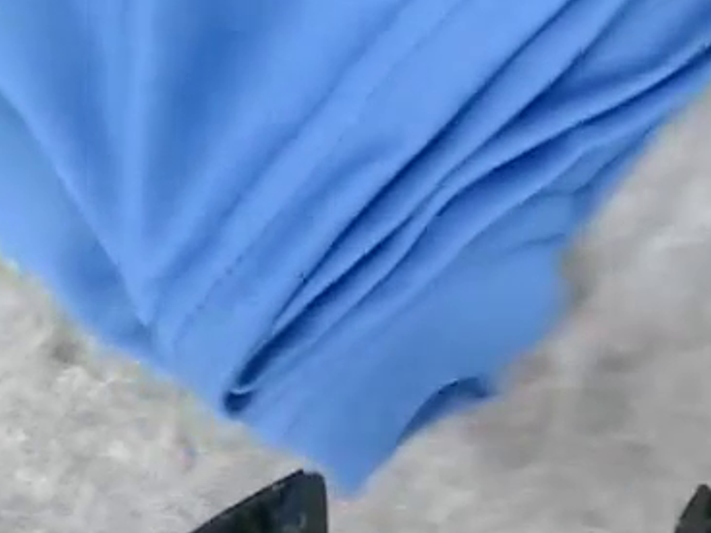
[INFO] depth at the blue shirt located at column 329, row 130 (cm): 15.4
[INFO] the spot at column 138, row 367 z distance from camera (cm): 17.7
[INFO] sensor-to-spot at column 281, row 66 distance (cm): 15.5
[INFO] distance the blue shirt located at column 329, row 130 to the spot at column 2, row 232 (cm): 6.4
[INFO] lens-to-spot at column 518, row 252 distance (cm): 16.1
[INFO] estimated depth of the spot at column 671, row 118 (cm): 16.9
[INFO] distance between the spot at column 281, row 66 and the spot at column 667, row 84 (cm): 7.1
